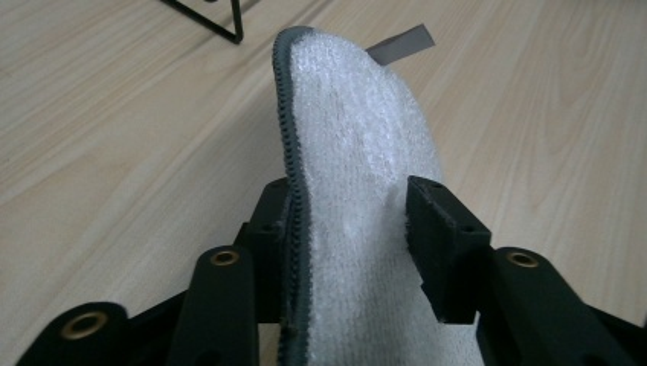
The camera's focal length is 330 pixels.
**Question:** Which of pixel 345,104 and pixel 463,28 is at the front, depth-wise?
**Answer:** pixel 345,104

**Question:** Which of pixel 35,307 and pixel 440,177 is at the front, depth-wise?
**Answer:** pixel 35,307

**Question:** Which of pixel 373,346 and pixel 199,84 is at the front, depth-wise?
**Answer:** pixel 373,346

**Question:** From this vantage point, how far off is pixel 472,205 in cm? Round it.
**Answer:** approx. 16 centimetres

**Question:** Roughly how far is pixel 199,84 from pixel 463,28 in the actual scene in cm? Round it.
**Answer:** approx. 18 centimetres

